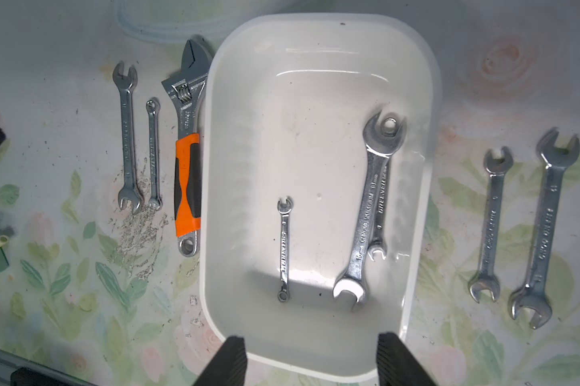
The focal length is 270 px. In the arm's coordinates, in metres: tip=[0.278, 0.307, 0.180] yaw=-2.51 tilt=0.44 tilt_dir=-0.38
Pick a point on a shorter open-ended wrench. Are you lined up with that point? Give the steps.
Shorter open-ended wrench: pixel (285, 205)
Going straight down, the gripper lands at: (345, 227)
Offset right in the image ≈ -0.059 m
Offset up in the image ≈ 0.018 m
Image right, in the arm's axes = (cos(yaw), sin(yaw)) = (cos(-2.51), sin(-2.51)) = (-0.807, -0.590)
Image up, in the arm's axes = (-sin(yaw), cos(yaw)) = (0.590, -0.807)
Move = offset right × image right + offset up × image up = -0.059 × (-0.807, -0.590) + 0.018 × (0.590, -0.807) = (0.058, 0.020) m
Goal = tip + move = (0.278, 0.307) + (0.058, 0.020) = (0.336, 0.327) m
Length of the move = √(0.058² + 0.020²) = 0.061 m
Lined up (within 0.02 m)? 0.061 ≥ 0.02, so no
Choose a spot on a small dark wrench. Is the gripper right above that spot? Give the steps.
Small dark wrench: pixel (130, 198)
Going straight down, the gripper lands at: (345, 227)
Offset right in the image ≈ -0.247 m
Offset up in the image ≈ 0.017 m
Image right, in the arm's axes = (cos(yaw), sin(yaw)) = (cos(-2.51), sin(-2.51)) = (-0.807, -0.590)
Image up, in the arm's axes = (-sin(yaw), cos(yaw)) = (0.590, -0.807)
Move = offset right × image right + offset up × image up = -0.247 × (-0.807, -0.590) + 0.017 × (0.590, -0.807) = (0.209, 0.132) m
Goal = tip + move = (0.278, 0.307) + (0.209, 0.132) = (0.487, 0.439) m
Length of the move = √(0.209² + 0.132²) = 0.247 m
Lined up (within 0.02 m)? 0.247 ≥ 0.02, so no
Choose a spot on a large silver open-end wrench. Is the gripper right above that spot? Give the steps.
Large silver open-end wrench: pixel (382, 141)
Going straight down, the gripper lands at: (345, 227)
Offset right in the image ≈ 0.031 m
Offset up in the image ≈ 0.076 m
Image right, in the arm's axes = (cos(yaw), sin(yaw)) = (cos(-2.51), sin(-2.51)) = (-0.807, -0.590)
Image up, in the arm's axes = (-sin(yaw), cos(yaw)) = (0.590, -0.807)
Move = offset right × image right + offset up × image up = 0.031 × (-0.807, -0.590) + 0.076 × (0.590, -0.807) = (0.020, -0.080) m
Goal = tip + move = (0.278, 0.307) + (0.020, -0.080) = (0.298, 0.227) m
Length of the move = √(0.020² + (-0.080)²) = 0.082 m
Lined up (within 0.02 m)? 0.082 ≥ 0.02, so no
